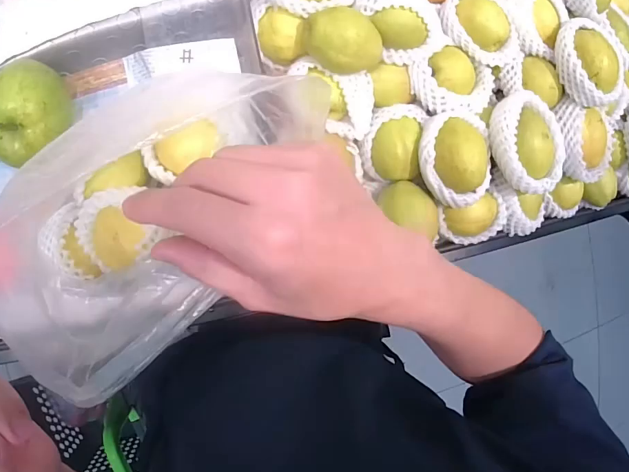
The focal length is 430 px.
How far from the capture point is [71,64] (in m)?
0.37

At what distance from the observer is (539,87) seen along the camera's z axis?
391 millimetres

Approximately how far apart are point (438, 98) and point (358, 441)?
0.31 meters

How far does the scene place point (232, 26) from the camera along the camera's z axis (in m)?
0.39

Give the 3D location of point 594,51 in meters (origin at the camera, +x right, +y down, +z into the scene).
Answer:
(0.287, -0.189, 0.334)

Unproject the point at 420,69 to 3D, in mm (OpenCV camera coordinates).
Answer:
(104, -162, 385)

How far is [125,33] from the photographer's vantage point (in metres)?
0.36

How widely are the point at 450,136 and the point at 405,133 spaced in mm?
45

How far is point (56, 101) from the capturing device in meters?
0.31

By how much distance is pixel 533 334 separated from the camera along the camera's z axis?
30.0 cm

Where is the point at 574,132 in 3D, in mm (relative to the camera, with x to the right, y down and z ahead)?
(280, -113, 387)

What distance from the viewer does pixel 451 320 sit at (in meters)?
0.25

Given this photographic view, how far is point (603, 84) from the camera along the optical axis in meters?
0.34

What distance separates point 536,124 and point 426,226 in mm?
156

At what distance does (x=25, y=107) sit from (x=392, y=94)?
1.115 feet

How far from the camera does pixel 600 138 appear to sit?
0.39 meters
